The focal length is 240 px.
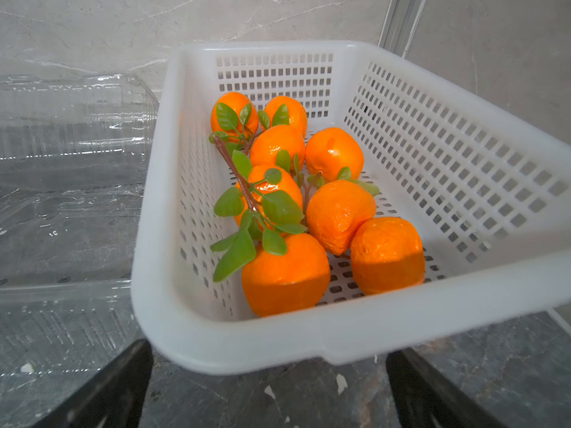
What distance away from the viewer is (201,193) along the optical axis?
16.4 cm

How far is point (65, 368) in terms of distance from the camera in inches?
5.89

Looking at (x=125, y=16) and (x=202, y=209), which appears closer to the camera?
(x=202, y=209)

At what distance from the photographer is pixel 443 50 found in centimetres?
36.0

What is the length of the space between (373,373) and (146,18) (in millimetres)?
438

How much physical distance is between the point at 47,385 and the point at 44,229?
0.14 m

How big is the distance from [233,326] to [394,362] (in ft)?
0.21

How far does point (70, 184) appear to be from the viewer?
10.29 inches

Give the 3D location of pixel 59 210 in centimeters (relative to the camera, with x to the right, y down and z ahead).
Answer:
(-23.5, -0.4, 23.6)

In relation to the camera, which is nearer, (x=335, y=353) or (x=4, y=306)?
(x=335, y=353)

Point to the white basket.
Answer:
(424, 326)

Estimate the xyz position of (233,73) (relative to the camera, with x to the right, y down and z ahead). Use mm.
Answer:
(-65, -162, 293)

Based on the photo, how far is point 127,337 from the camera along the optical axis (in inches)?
6.51

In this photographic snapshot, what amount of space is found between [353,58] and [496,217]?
0.24 m

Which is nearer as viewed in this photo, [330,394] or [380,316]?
[380,316]

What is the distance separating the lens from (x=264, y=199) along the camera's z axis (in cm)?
16.7

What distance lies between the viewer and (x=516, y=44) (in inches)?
10.91

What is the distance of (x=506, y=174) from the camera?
187 mm

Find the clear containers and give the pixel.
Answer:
(34,130)
